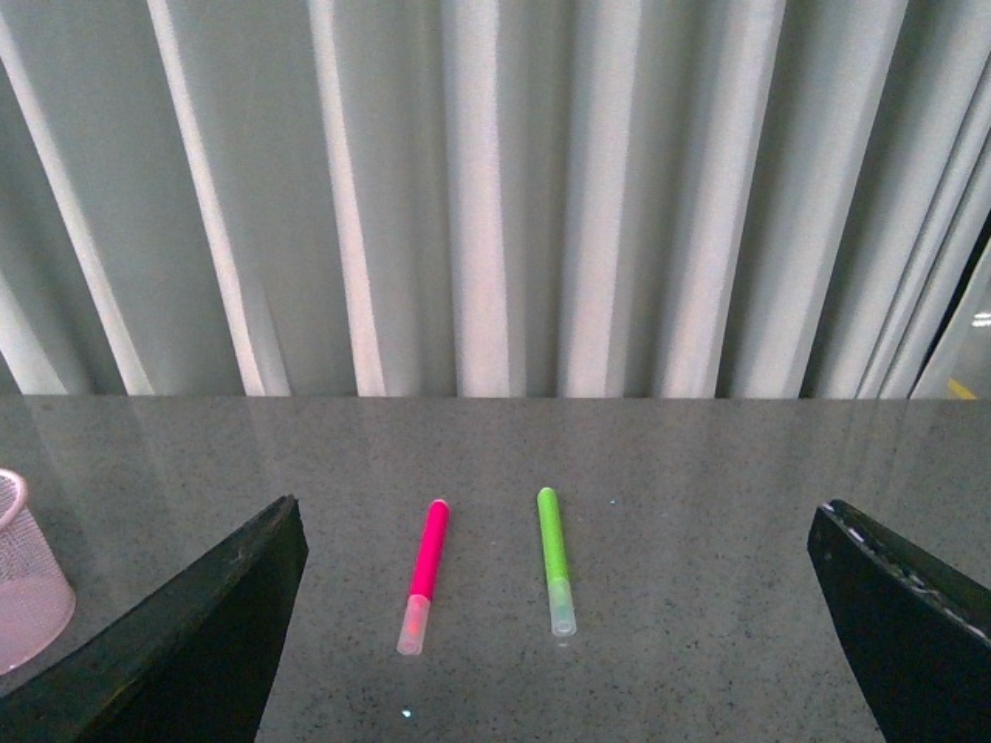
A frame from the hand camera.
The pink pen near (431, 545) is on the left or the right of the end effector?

left

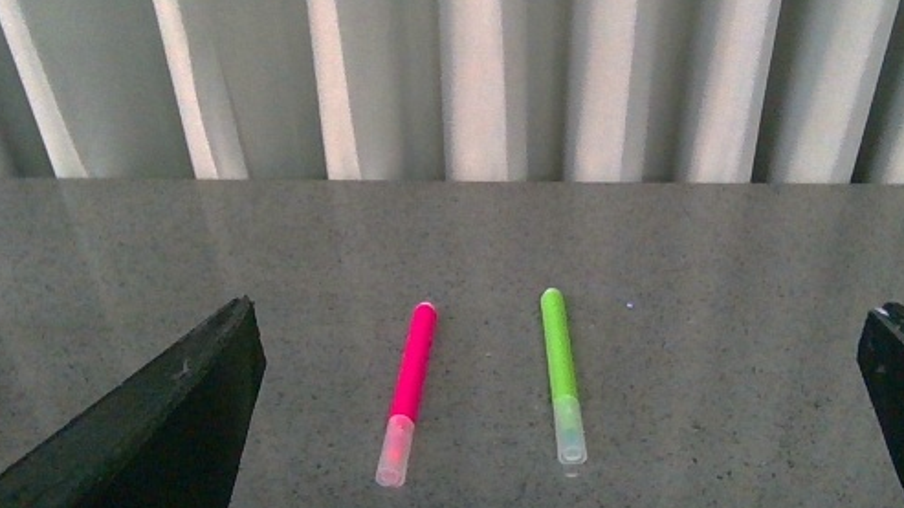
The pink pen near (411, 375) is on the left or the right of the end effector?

left

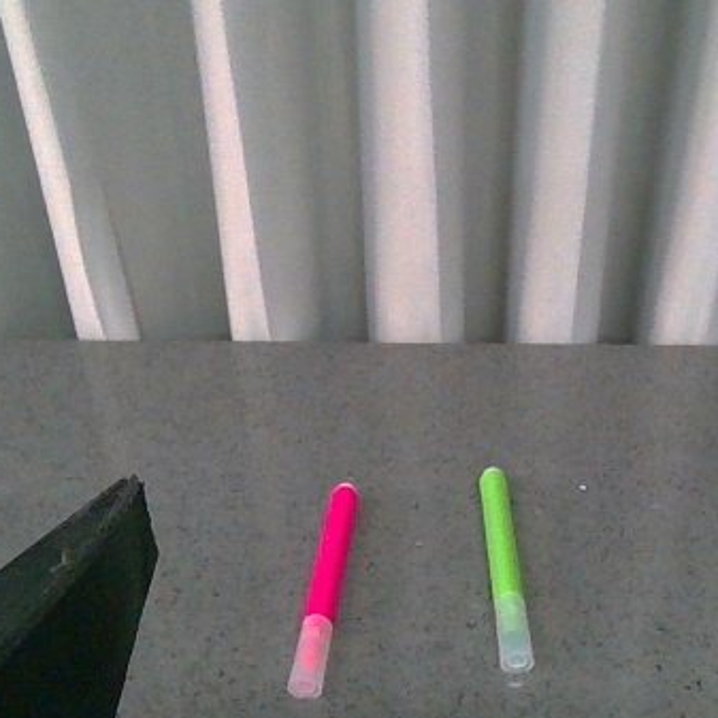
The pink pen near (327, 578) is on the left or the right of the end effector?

left

